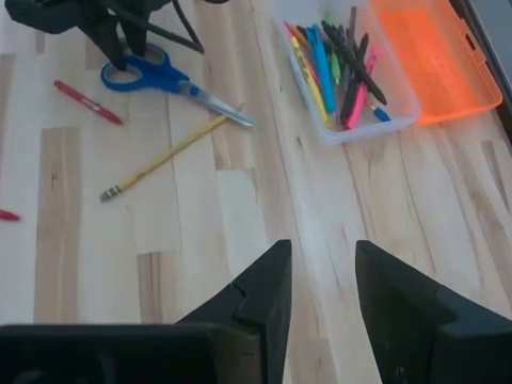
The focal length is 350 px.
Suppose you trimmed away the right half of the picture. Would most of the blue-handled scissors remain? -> yes
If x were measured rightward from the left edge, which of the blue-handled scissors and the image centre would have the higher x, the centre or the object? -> the centre
